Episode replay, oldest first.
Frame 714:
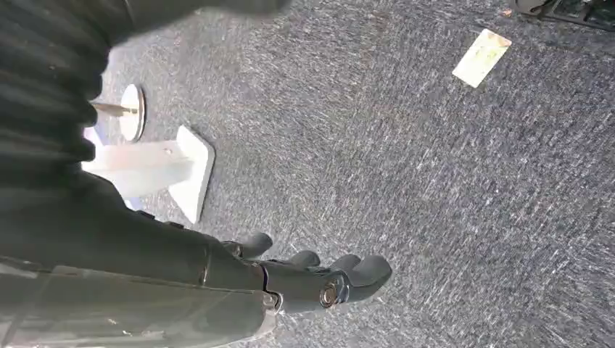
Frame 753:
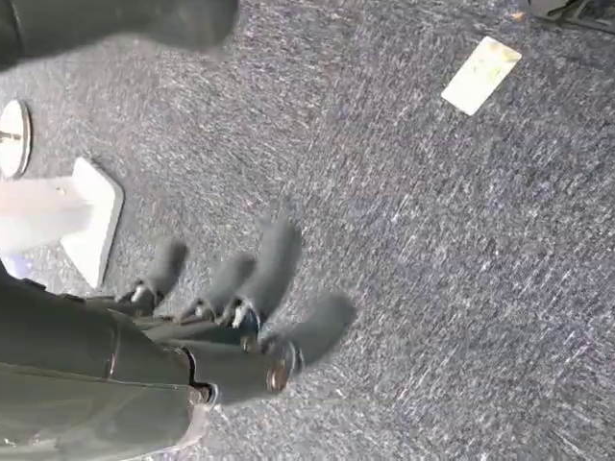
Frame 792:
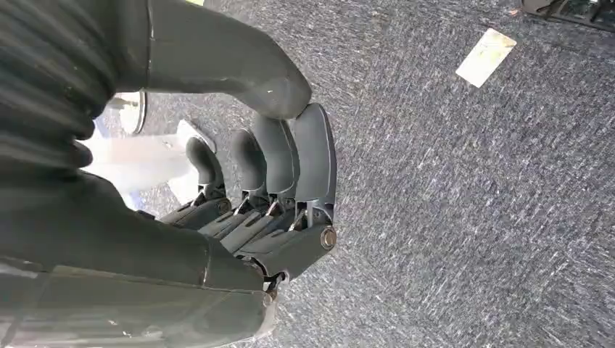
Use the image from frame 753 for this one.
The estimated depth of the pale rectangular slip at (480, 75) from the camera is 21.7 inches.
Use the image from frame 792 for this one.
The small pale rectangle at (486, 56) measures 2.1 inches across.
